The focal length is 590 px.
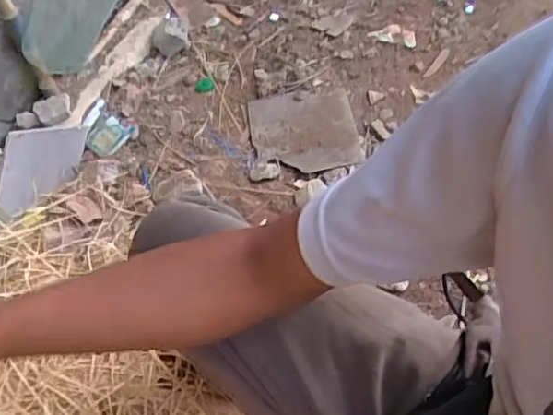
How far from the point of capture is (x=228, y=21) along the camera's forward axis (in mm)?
1379

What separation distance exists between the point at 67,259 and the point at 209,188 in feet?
0.931

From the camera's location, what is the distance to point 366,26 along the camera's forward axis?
4.574 feet

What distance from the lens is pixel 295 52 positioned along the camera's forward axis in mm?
1310

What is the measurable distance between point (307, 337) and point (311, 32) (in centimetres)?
100.3

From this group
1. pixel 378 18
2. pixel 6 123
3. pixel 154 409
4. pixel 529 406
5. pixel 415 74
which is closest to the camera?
pixel 529 406

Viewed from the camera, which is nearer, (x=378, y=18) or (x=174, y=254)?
(x=174, y=254)

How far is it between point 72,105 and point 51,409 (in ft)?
2.145

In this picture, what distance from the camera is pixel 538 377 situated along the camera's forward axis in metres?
0.386

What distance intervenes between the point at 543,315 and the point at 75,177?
3.196 ft

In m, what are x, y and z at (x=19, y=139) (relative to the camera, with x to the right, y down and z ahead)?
(-0.446, -0.118, 1.023)

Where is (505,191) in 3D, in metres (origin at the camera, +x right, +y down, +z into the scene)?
(0.119, -0.008, 0.303)

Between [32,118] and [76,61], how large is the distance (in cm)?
16.3

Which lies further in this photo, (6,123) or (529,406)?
(6,123)

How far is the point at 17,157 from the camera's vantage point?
40.67 inches

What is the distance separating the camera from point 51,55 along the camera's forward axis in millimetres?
1222

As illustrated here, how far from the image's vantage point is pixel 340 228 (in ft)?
1.226

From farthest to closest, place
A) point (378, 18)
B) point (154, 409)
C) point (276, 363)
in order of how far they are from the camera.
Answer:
point (378, 18), point (154, 409), point (276, 363)

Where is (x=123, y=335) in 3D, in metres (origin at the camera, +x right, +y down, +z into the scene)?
(-0.115, 0.096, 0.441)

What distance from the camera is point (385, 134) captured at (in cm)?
119.4

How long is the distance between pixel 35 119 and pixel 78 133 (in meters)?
0.114

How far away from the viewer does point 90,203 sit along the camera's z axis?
43.31 inches
